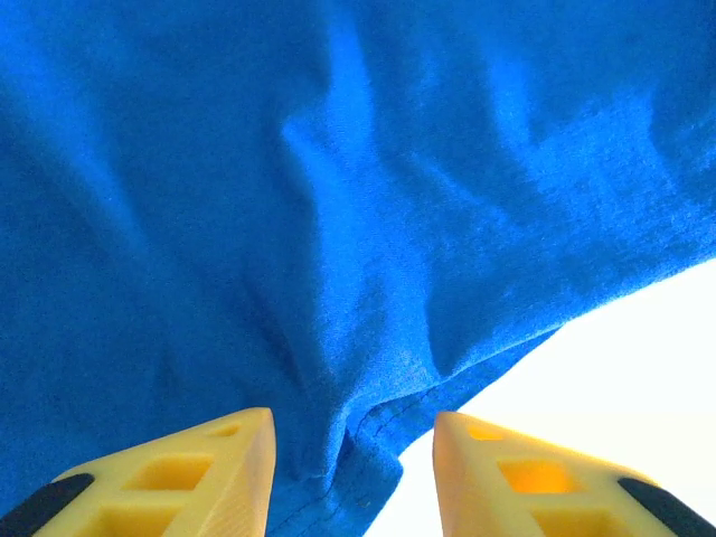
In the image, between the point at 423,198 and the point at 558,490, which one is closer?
the point at 558,490

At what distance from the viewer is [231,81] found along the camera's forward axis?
5.61 inches

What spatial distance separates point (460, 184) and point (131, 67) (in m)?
0.114

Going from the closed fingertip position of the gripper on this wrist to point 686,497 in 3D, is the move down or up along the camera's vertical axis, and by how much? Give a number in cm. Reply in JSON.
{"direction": "down", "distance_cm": 4.7}

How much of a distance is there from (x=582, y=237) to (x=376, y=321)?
0.075 metres

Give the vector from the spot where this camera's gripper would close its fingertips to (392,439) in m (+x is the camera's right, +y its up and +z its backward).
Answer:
(0.013, -0.023, -0.057)

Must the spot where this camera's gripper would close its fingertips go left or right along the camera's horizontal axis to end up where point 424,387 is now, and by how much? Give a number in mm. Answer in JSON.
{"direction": "right", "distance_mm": 24}

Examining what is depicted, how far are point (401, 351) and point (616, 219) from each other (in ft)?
0.281

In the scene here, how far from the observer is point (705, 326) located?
0.512ft

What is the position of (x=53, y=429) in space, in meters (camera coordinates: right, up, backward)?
(-0.098, -0.052, -0.144)

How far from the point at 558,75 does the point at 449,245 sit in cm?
6.8

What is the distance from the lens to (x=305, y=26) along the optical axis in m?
0.142

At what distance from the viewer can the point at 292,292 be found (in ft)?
0.477

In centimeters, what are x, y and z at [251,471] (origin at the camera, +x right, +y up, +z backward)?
(-1.7, -3.4, -7.6)

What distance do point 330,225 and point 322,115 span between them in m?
0.036

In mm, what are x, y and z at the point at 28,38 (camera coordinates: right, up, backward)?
(-103, 75, -139)

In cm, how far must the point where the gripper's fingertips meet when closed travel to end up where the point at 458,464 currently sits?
2.6

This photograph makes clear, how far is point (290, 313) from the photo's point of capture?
145 millimetres

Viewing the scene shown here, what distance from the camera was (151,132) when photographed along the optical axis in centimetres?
14.3

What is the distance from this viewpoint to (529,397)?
15.4cm

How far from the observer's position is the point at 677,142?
148 mm

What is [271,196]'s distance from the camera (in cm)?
14.5

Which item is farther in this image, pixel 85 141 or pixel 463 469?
pixel 85 141

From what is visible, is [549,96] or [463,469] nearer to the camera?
[463,469]
